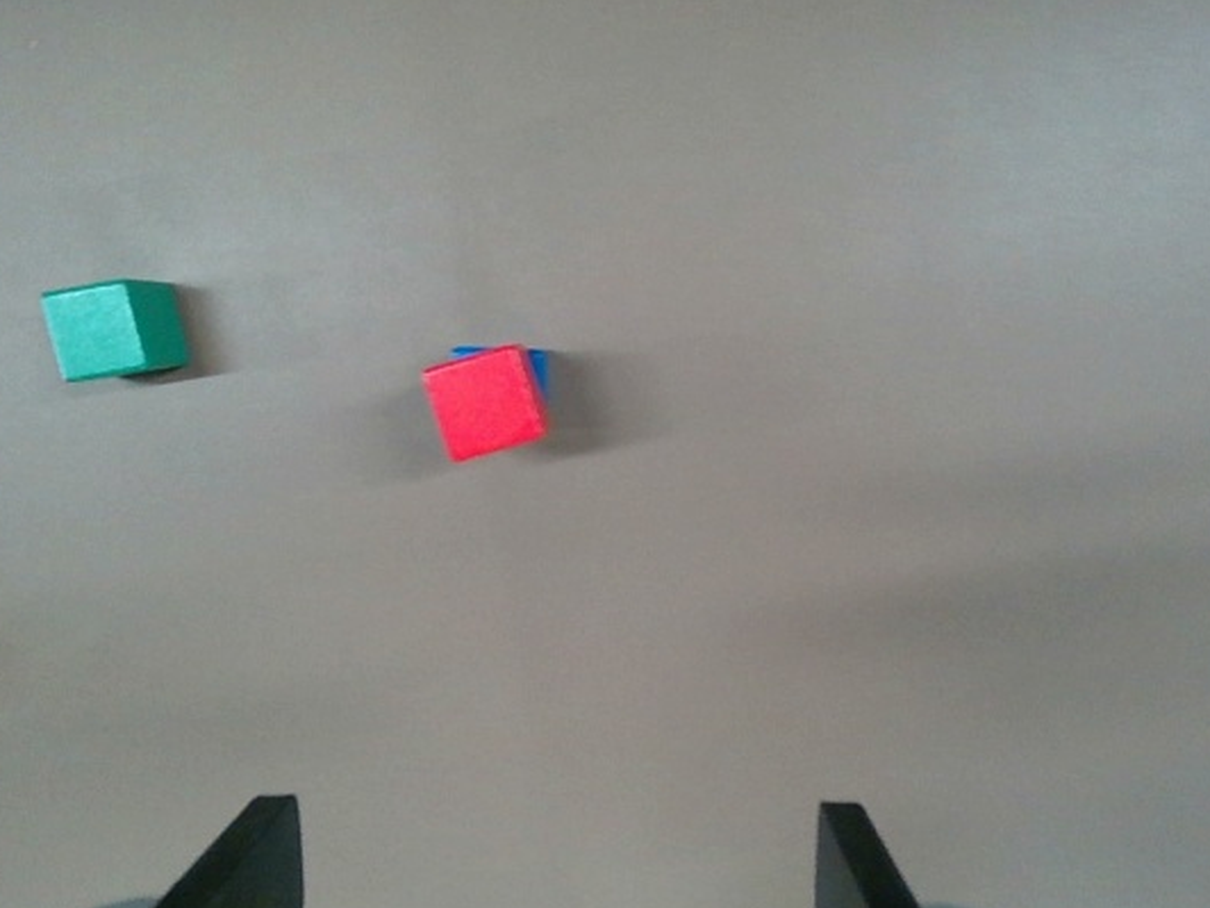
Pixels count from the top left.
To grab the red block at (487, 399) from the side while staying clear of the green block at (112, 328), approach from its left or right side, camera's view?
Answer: Right.
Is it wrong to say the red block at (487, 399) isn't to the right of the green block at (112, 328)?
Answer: Yes.
